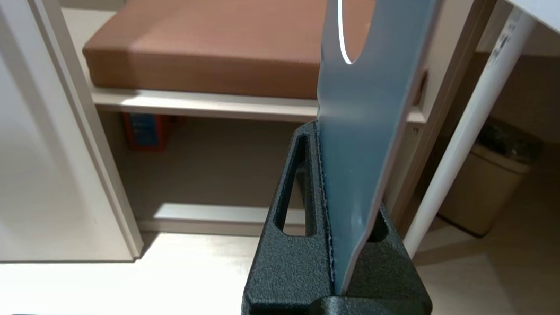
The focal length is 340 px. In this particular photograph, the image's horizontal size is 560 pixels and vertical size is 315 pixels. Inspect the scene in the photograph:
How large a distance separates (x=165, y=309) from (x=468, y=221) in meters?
0.864

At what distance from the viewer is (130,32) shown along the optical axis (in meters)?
0.716

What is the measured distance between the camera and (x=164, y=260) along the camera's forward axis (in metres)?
0.914

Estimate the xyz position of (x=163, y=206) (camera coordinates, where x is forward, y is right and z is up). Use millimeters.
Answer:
(971, -328, -136)

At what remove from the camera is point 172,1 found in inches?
33.95

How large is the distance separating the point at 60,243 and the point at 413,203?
3.125 feet

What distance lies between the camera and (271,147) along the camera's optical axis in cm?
117.3

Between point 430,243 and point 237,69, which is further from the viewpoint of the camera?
point 430,243

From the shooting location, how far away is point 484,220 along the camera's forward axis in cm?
96.2

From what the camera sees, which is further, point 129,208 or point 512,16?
point 129,208

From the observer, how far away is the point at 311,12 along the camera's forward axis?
0.871 meters

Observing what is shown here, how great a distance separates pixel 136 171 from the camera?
1.053 metres

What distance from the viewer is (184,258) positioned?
3.027 ft

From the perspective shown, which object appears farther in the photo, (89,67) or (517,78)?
(517,78)

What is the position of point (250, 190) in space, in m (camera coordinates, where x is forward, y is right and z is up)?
(1.039, -0.089, -0.098)

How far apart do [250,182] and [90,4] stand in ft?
2.411

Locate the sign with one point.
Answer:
(364, 119)

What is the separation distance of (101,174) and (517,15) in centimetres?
77.9
